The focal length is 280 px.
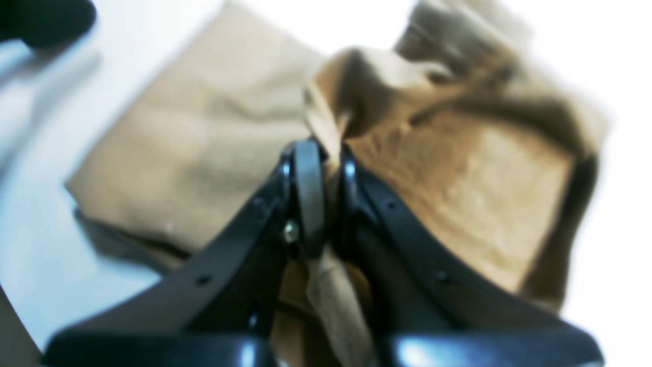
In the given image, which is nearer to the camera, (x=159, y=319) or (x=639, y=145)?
(x=159, y=319)

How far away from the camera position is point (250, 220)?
0.079m

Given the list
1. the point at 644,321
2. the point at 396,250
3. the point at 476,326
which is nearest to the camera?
the point at 476,326

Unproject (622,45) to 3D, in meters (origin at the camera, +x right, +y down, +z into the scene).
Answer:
(0.216, -0.101, 0.200)

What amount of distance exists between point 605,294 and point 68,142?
32.3cm

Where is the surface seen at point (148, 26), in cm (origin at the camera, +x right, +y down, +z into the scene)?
(-11.8, -10.5, 18.4)

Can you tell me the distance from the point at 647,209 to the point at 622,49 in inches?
4.65

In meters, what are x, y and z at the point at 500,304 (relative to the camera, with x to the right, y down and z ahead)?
(0.032, 0.022, 0.051)

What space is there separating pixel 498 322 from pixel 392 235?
29mm

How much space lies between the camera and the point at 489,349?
0.120 feet

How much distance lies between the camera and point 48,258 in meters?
0.146

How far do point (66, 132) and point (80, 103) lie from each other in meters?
0.020

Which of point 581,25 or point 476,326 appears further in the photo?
point 581,25

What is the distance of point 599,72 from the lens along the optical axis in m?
0.194

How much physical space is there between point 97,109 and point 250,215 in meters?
0.156

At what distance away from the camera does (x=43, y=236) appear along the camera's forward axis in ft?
0.486

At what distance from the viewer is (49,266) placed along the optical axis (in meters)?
0.145

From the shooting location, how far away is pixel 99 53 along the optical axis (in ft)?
0.581

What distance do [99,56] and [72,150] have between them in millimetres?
64

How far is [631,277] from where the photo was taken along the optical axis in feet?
0.525

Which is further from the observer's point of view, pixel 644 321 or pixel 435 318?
pixel 644 321

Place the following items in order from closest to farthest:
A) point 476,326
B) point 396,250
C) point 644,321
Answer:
point 476,326, point 396,250, point 644,321

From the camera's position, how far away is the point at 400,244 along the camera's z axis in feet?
0.222
